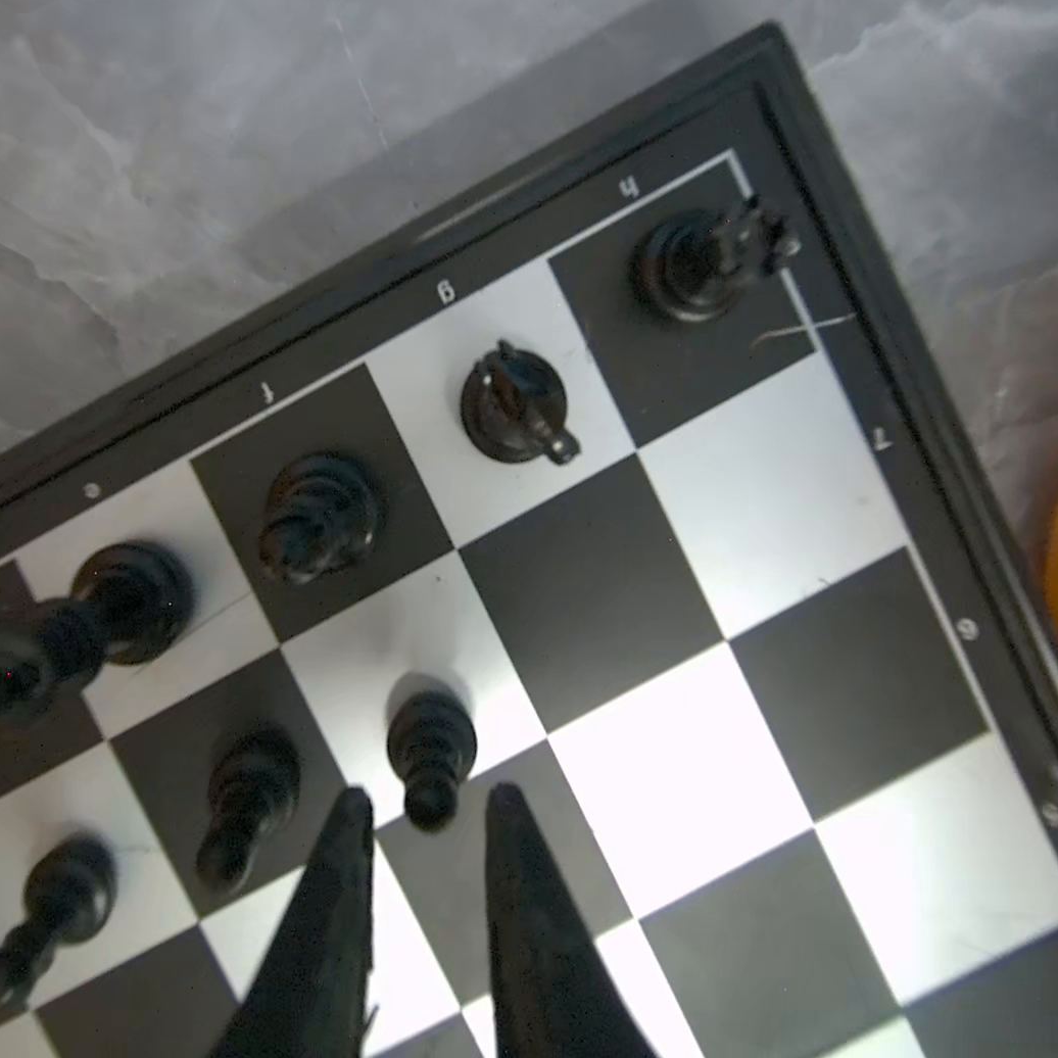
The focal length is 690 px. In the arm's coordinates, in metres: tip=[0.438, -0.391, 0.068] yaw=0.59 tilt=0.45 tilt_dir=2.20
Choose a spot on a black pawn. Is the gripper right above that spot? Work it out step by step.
Black pawn: pixel (430, 737)
Spot straight below the gripper: (425, 800)
Error right in the picture: about 0.001 m
Error up in the picture: about 0.003 m
Picture right, in the arm's axes = (cos(yaw), sin(yaw)) = (cos(0.59), sin(0.59)) = (0.831, 0.556)
Picture up, in the arm's axes = (-sin(yaw), cos(yaw)) = (-0.556, 0.831)
Move = error right * picture right + error up * picture up = 0.001 * (0.831, 0.556) + 0.003 * (-0.556, 0.831) = (-0.001, 0.003) m
Goal = tip + move = (0.438, -0.391) + (-0.001, 0.003) = (0.437, -0.388) m
Distance to move = sqrt((-0.001)^2 + 0.003^2) = 0.003 m
Lined up (within 0.02 m)? 0.003 < 0.02, so yes
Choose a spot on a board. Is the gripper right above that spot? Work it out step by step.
Board: pixel (730, 627)
Spot straight below the gripper: (425, 800)
Error right in the picture: about 0.055 m
Error up in the picture: about 0.019 m
Picture right, in the arm's axes = (cos(yaw), sin(yaw)) = (cos(0.59), sin(0.59)) = (0.831, 0.556)
Picture up, in the arm's axes = (-sin(yaw), cos(yaw)) = (-0.556, 0.831)
Move = error right * picture right + error up * picture up = 0.055 * (0.831, 0.556) + 0.019 * (-0.556, 0.831) = (0.035, 0.046) m
Goal = tip + move = (0.438, -0.391) + (0.035, 0.046) = (0.473, -0.345) m
Distance to move = sqrt(0.035^2 + 0.046^2) = 0.058 m
Lined up (within 0.02 m)? 0.058 >= 0.02, so no
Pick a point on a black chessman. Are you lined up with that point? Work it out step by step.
Black chessman: pixel (253, 784)
Spot straight below the gripper: (425, 800)
Error right in the picture: about -0.029 m
Error up in the picture: about -0.005 m, ignoring height (the point only appears above the landing spot because of the viewpoint)
Picture right, in the arm's axes = (cos(yaw), sin(yaw)) = (cos(0.59), sin(0.59)) = (0.831, 0.556)
Picture up, in the arm's axes = (-sin(yaw), cos(yaw)) = (-0.556, 0.831)
Move = error right * picture right + error up * picture up = -0.029 * (0.831, 0.556) + (-0.005) * (-0.556, 0.831) = (-0.021, -0.020) m
Goal = tip + move = (0.438, -0.391) + (-0.021, -0.020) = (0.417, -0.411) m
Distance to move = sqrt((-0.021)^2 + (-0.020)^2) = 0.029 m
Lined up (within 0.02 m)? 0.029 >= 0.02, so no
